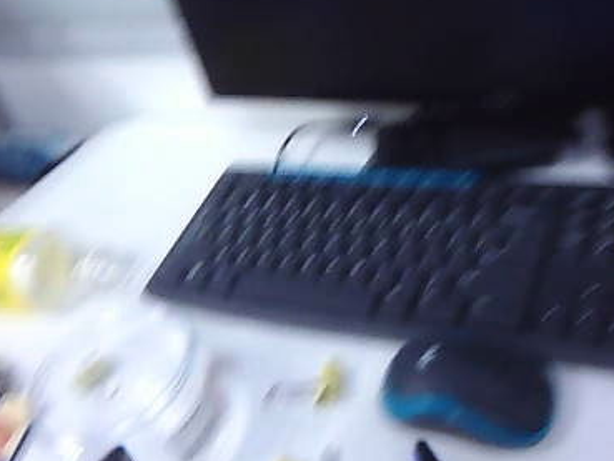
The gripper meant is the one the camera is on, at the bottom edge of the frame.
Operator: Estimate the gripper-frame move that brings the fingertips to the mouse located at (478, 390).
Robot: 73 millimetres right, 233 millimetres down, 218 millimetres forward.
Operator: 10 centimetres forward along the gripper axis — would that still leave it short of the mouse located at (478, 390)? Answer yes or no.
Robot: Yes.
